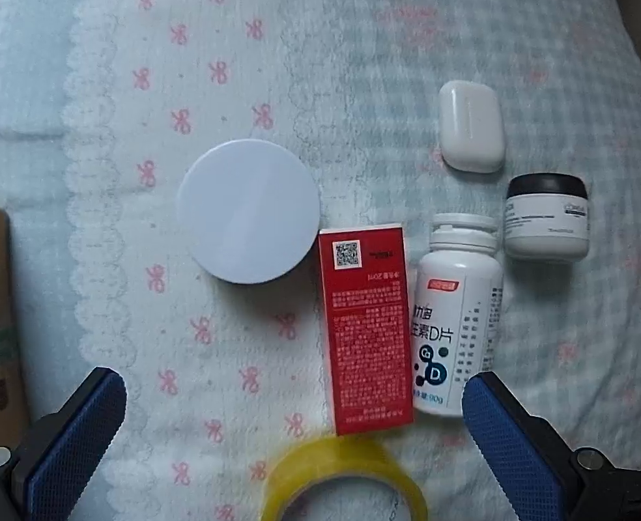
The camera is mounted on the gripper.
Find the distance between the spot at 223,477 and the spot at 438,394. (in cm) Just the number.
13.3

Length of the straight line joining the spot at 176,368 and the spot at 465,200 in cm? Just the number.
19.3

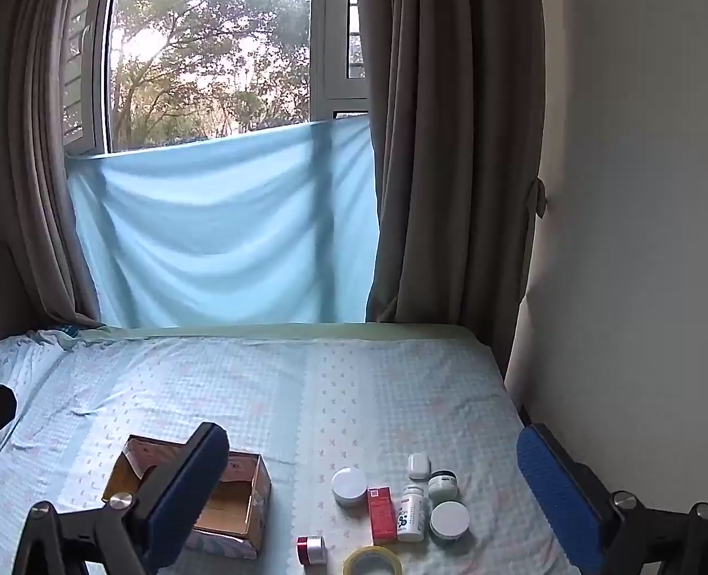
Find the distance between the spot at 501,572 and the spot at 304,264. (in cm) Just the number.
107.5

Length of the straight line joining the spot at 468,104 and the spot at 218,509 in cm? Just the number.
107.5

